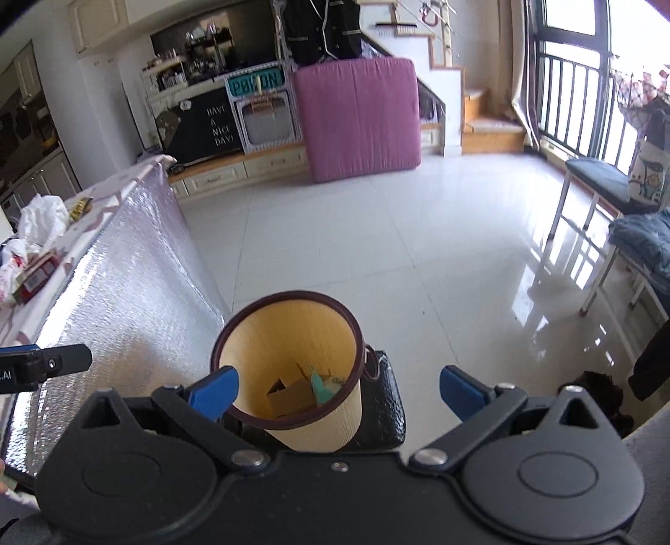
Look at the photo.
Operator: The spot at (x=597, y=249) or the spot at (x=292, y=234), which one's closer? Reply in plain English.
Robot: It's the spot at (x=597, y=249).
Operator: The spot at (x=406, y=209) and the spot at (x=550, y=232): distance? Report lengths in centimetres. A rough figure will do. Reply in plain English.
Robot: It's about 80 centimetres.
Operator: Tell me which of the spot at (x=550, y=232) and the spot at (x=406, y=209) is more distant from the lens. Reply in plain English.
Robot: The farther one is the spot at (x=406, y=209).
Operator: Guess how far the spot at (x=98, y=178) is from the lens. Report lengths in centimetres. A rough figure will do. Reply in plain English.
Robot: Maybe 178 centimetres.
